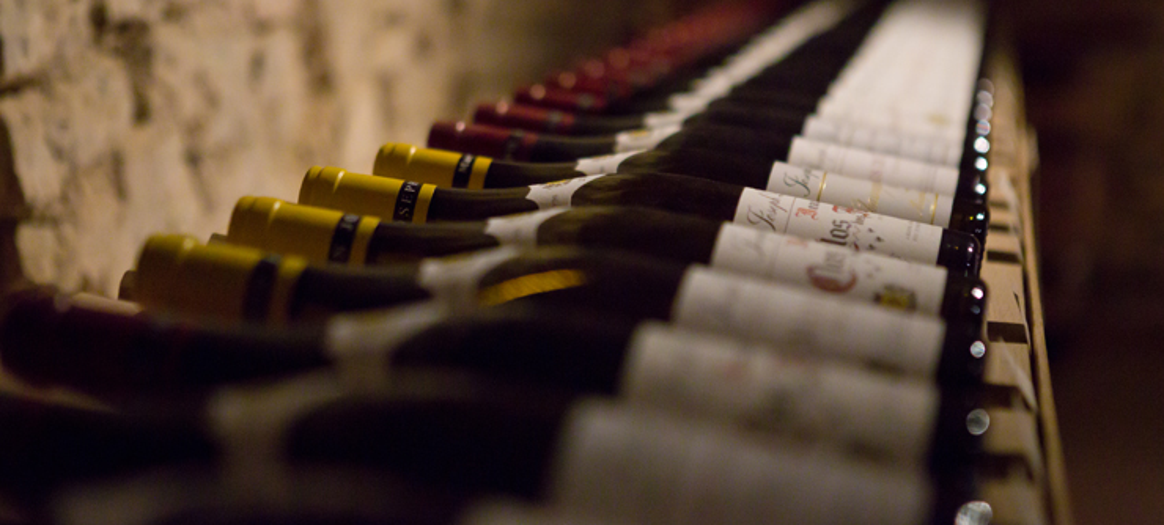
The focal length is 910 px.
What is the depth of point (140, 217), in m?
0.594
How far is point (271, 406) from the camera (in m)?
0.253
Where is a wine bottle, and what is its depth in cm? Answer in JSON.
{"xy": [556, 286], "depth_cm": 31.5}
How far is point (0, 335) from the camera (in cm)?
27.9
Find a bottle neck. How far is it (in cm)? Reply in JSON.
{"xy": [353, 290], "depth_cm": 32.0}
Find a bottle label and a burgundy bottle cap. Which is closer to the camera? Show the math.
Bottle label: at (780, 392), depth ≈ 26.5 cm
Burgundy bottle cap: at (482, 140), depth ≈ 47.2 cm
Depths: 26.5 < 47.2
Closer to the camera: bottle label
